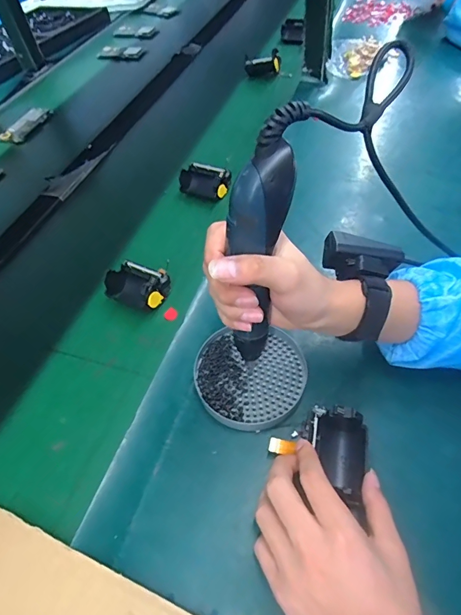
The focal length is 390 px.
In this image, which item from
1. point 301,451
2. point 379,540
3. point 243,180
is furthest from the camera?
point 301,451

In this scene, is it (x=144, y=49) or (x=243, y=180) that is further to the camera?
(x=144, y=49)

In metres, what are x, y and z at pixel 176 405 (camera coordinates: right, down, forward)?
(-0.056, 0.101, 0.406)

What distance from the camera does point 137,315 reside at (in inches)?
19.12

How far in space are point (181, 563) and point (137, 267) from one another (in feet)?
1.079

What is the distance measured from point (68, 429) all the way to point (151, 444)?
10.0 cm

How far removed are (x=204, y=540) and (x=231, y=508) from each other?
0.109 feet

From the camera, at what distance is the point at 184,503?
13.67 inches

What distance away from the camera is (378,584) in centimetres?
25.4

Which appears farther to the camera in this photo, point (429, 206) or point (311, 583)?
point (429, 206)

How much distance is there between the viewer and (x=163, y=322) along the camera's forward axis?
0.482 metres

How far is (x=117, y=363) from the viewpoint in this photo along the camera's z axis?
45.5cm

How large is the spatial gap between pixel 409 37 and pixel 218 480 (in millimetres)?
1162

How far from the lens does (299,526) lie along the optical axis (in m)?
0.278

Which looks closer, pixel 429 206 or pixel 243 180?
pixel 243 180

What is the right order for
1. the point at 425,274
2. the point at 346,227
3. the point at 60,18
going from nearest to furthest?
the point at 425,274, the point at 346,227, the point at 60,18

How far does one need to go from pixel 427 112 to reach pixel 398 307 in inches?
21.84

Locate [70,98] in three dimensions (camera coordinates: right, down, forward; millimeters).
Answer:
(-438, -573, 1074)

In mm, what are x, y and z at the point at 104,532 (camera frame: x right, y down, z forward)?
(-109, 195, 339)

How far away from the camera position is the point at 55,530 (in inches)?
13.71

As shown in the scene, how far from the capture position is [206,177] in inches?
24.55

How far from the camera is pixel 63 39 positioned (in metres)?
1.243

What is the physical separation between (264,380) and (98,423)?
0.183 meters
